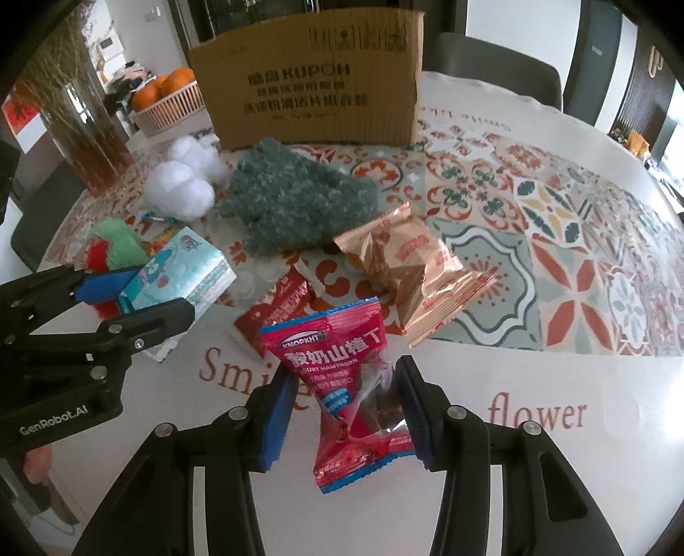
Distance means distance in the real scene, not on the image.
Straight-line distance, point <200, 191> to point <287, 283>: 111 mm.
Point <200, 191> sits deeper in the scene than point <273, 343>, by 76 mm.
Point <317, 441> appears at a camera distance of 133 mm.
From the camera's viewpoint, the farther of point <331, 85> and point <264, 502> is point <331, 85>.
The 3D distance between point <427, 84> and point <331, 85> comes to 306 mm.
